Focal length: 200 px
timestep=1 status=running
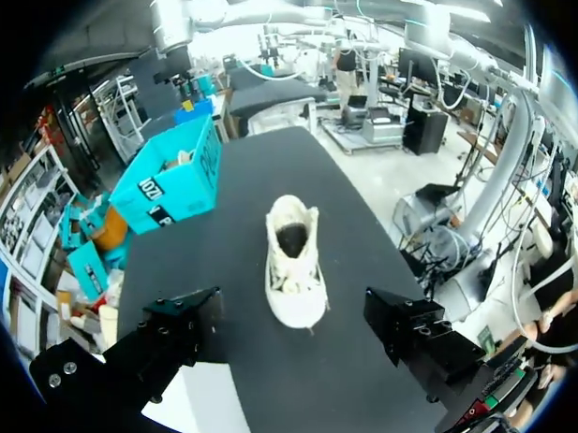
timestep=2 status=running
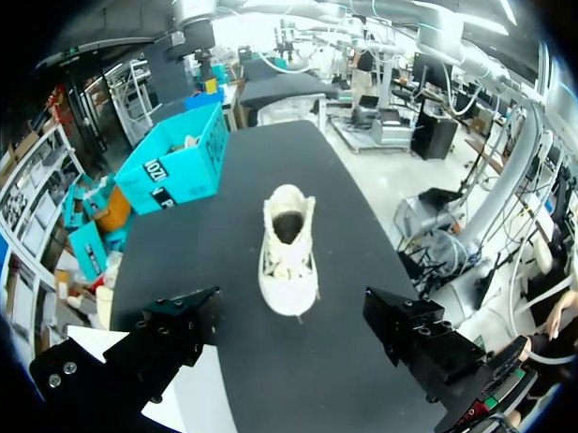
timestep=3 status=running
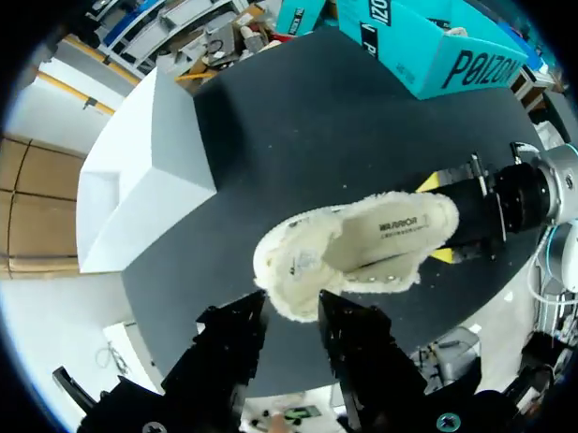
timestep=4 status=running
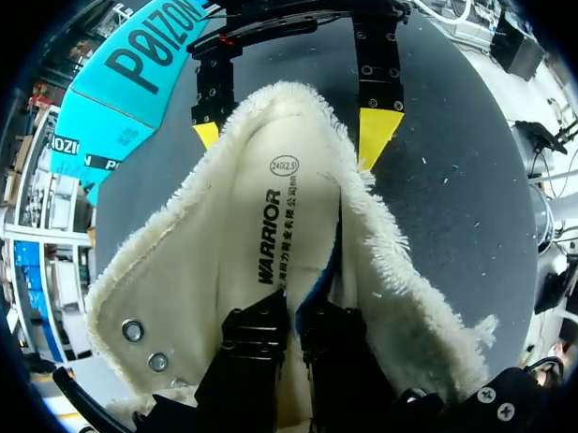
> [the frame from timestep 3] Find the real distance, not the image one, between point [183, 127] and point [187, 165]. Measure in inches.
~3.5 in.
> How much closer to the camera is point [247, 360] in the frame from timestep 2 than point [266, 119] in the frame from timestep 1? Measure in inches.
97.9 in.
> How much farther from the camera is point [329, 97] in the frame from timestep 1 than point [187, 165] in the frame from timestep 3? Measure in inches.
97.6 in.
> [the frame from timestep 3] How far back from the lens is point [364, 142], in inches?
~10.4 in.
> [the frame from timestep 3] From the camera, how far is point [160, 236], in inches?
~13.4 in.
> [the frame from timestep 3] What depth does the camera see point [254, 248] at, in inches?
~11.3 in.
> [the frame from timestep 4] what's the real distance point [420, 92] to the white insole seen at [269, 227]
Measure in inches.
~5.8 in.
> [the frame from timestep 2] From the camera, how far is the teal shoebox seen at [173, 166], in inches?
~16.3 in.
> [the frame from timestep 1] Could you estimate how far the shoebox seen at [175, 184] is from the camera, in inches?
~16.2 in.
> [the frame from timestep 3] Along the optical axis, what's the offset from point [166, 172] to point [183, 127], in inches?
~3.2 in.
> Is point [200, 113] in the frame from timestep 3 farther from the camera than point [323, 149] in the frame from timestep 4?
Yes.
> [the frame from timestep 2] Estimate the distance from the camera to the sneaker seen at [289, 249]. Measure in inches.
~11.5 in.
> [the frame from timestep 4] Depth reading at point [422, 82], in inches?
~4.0 in.
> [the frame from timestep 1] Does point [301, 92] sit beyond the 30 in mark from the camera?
Yes.
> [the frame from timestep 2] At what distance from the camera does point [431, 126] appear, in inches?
~59.3 in.
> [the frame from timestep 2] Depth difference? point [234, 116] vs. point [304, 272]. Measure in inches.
~42.1 in.
